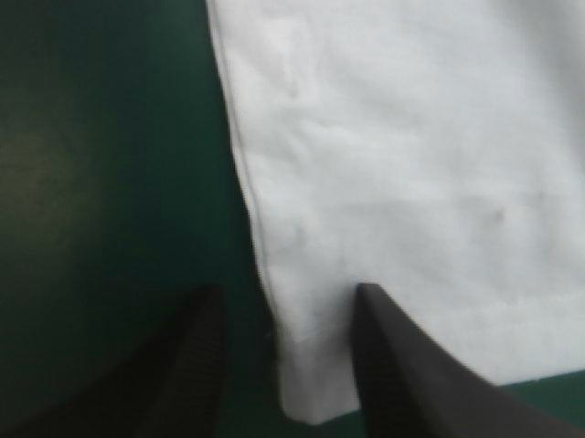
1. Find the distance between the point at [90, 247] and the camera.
approximately 4.3 in
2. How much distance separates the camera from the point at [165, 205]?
approximately 4.3 in
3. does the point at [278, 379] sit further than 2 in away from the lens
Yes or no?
yes
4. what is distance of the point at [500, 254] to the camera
approximately 4.8 in
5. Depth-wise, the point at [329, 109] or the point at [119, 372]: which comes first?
the point at [119, 372]
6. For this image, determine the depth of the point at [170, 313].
approximately 4.6 in
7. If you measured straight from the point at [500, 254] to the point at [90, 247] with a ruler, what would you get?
approximately 4.1 in
